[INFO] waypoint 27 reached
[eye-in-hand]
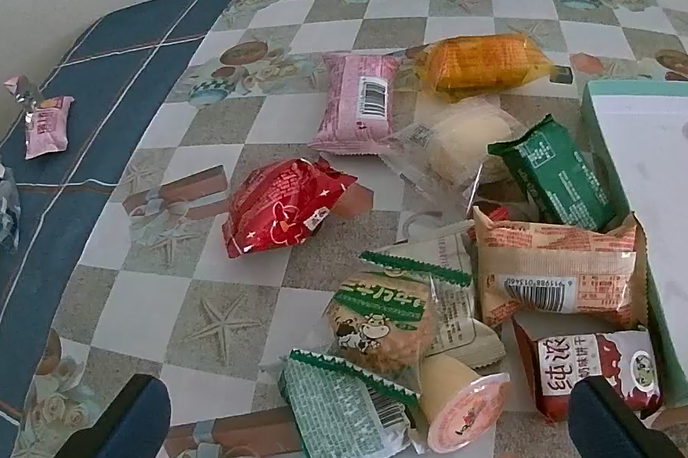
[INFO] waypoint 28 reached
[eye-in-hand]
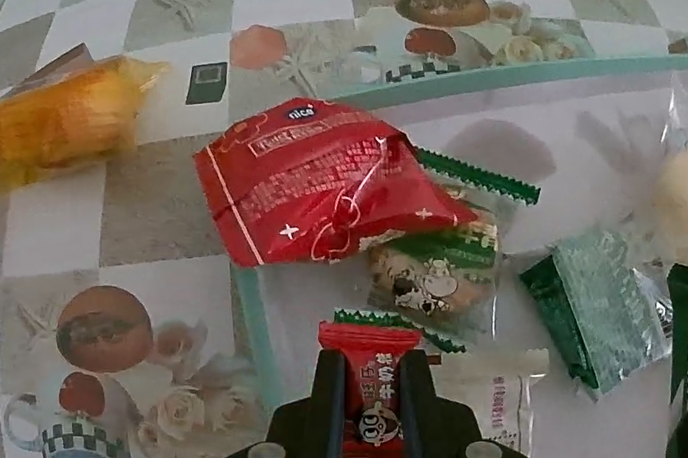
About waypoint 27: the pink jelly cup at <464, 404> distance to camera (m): 0.20
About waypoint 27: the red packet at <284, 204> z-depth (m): 0.28
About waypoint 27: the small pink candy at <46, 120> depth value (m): 0.40
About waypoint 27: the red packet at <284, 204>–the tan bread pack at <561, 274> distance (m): 0.16
